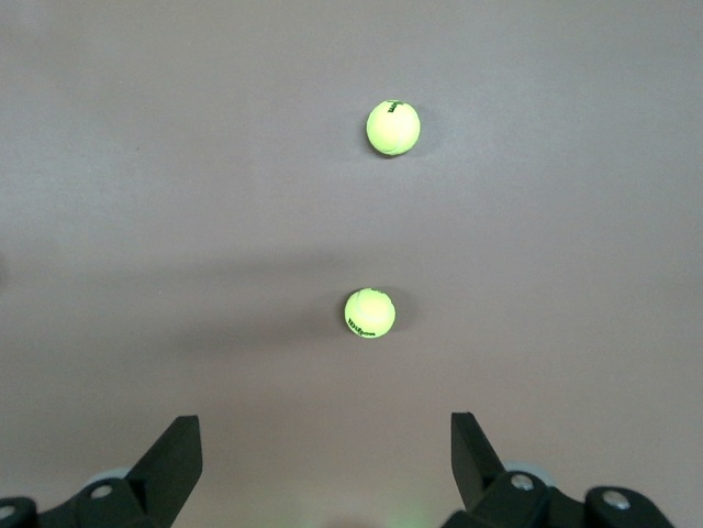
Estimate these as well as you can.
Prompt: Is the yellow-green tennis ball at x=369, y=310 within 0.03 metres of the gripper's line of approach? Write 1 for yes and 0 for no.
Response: 0

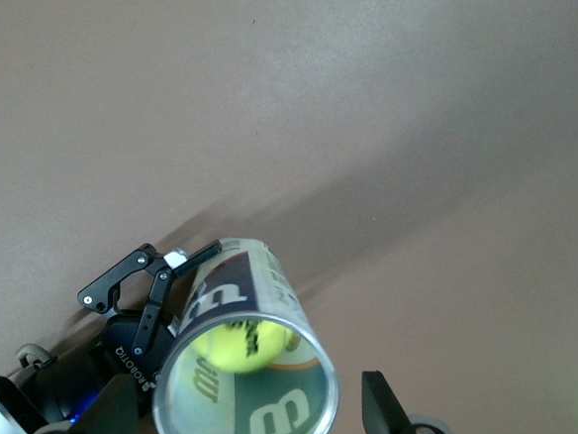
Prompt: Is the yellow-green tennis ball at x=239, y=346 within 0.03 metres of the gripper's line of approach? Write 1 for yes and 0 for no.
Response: 1

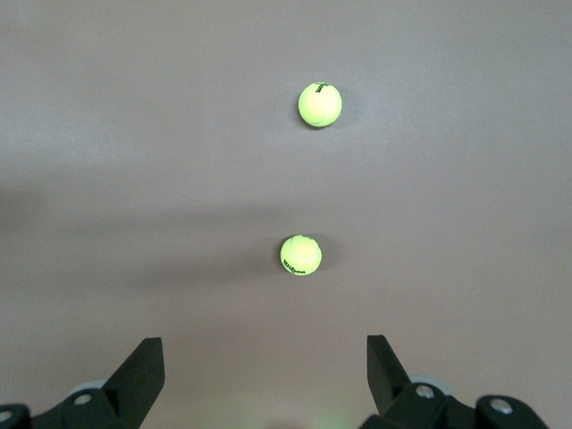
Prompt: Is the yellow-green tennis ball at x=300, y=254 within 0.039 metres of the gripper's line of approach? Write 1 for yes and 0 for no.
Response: 0

